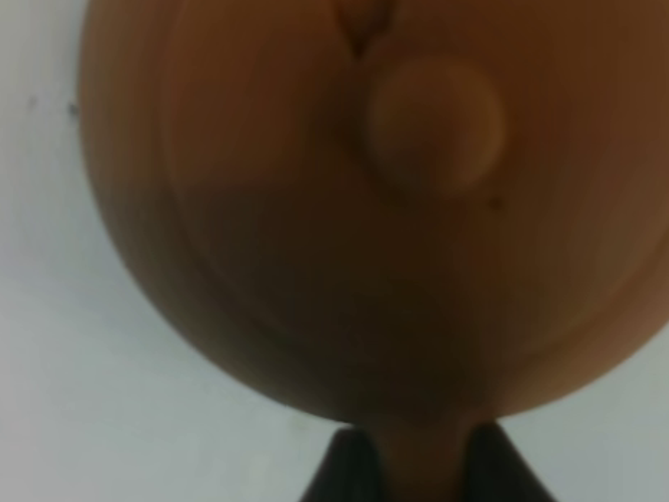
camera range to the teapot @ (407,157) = 0.148 m.
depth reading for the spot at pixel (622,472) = 0.173 m.
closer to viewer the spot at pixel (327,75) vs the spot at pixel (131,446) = The spot at pixel (327,75).
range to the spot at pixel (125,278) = 0.172 m.
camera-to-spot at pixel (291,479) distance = 0.179 m.
